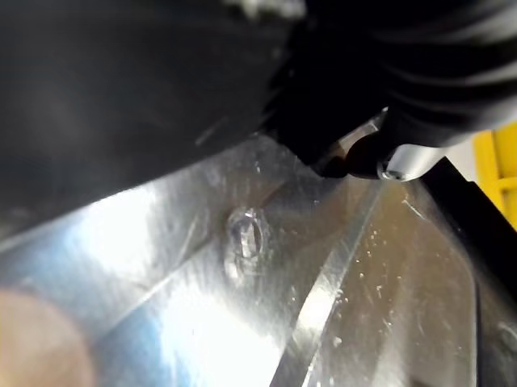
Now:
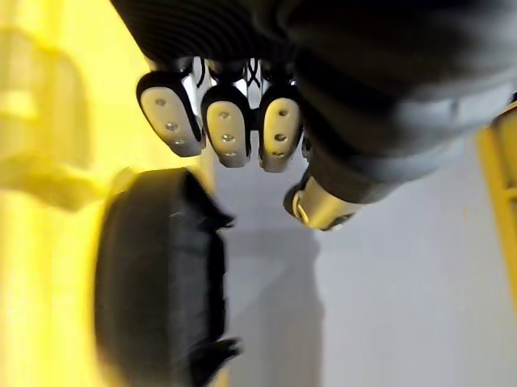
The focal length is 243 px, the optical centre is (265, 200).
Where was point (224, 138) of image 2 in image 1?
moved
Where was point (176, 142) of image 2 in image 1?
moved
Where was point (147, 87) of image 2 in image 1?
moved
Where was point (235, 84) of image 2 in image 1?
moved
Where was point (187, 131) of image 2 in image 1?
moved
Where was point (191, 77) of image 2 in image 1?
moved
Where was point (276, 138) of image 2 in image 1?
moved
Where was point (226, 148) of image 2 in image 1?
moved
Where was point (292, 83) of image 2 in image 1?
moved
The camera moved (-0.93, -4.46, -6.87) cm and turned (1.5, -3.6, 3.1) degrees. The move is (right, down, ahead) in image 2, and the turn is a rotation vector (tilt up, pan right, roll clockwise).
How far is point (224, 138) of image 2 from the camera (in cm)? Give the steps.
In image 1: it moved, so can't triangulate
Depth by eye ~ 10.2 cm
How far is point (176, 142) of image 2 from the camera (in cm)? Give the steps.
In image 1: it moved, so can't triangulate
Depth by eye ~ 10.8 cm
